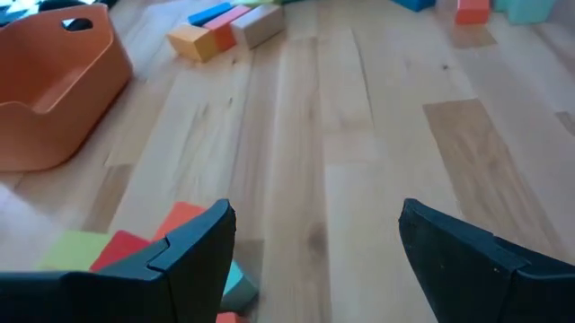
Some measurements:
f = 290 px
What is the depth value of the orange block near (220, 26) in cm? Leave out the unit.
36
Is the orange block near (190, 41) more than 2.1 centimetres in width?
yep
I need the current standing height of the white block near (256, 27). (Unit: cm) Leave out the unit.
3
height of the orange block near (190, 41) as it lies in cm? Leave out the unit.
3
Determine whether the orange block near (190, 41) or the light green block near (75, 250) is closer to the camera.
light green block
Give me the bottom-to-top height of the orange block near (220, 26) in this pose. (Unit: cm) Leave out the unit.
3
